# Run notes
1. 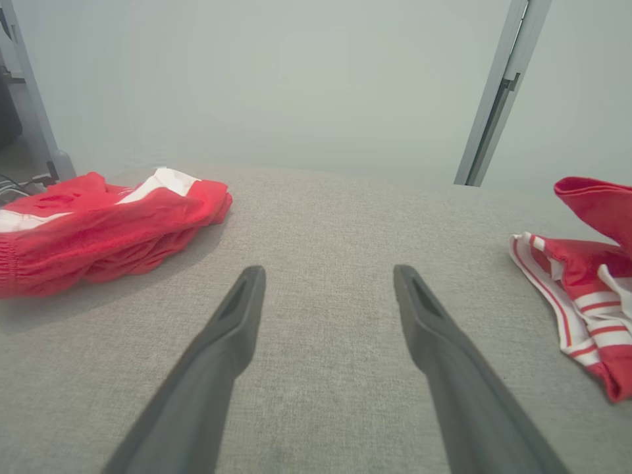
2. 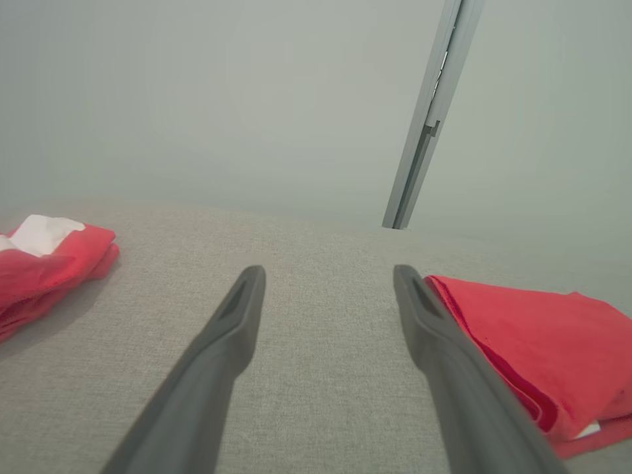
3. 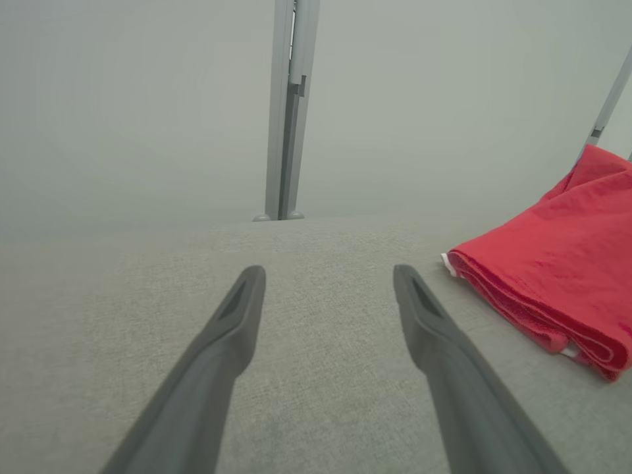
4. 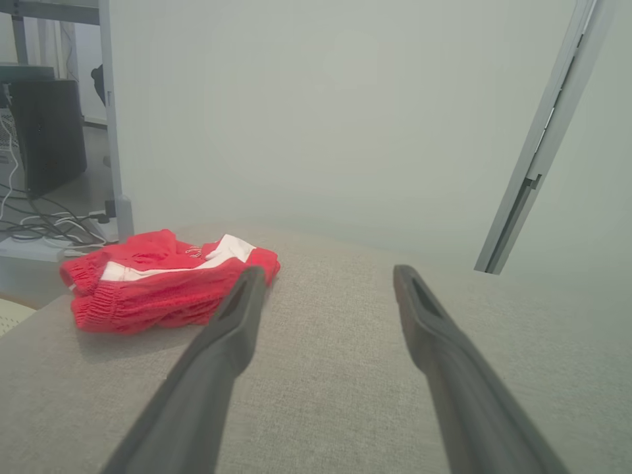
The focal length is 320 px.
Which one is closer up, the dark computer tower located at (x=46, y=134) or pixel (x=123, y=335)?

pixel (x=123, y=335)

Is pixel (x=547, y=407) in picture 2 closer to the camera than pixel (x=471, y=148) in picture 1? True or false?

true

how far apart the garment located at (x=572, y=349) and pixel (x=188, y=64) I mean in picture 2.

around 705 mm

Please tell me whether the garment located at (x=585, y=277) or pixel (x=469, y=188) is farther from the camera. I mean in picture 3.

pixel (x=469, y=188)

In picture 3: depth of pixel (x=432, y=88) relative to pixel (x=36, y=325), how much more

around 487 mm

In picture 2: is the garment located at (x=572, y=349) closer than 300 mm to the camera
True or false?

true

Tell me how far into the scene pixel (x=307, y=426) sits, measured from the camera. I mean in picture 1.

around 165 mm

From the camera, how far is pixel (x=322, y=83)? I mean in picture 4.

around 708 mm

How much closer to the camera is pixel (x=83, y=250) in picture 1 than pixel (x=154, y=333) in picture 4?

77 mm

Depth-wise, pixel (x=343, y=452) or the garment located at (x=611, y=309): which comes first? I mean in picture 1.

pixel (x=343, y=452)

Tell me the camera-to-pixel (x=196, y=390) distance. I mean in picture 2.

around 63 mm

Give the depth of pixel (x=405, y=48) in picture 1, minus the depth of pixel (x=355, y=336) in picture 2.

371 mm

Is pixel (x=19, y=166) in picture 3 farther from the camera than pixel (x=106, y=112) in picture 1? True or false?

false

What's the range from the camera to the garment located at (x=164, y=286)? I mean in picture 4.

around 246 mm

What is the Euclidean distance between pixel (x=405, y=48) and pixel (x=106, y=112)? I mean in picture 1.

around 654 mm

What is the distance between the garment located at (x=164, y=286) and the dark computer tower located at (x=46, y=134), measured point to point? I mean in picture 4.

around 1686 mm

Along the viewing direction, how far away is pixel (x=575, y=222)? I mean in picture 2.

around 793 mm

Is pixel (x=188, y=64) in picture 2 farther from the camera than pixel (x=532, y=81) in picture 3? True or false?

false

